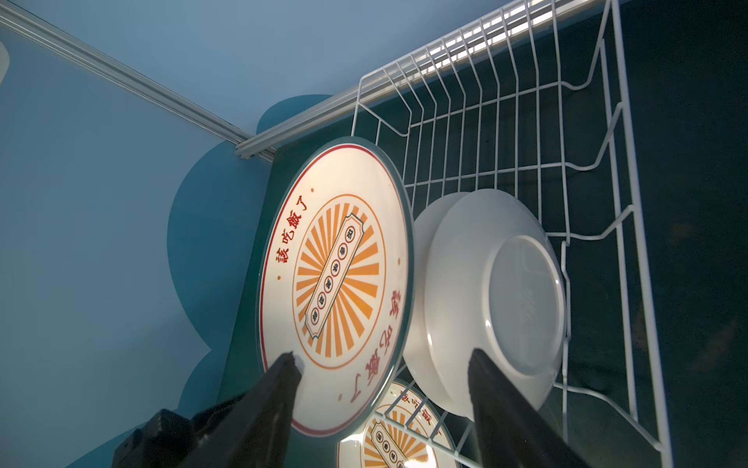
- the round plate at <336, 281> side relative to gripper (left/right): Left.
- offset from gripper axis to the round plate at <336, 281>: Left: 3.2 centimeters, then down: 4.6 centimeters.
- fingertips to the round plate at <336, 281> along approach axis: 10.3 centimeters.
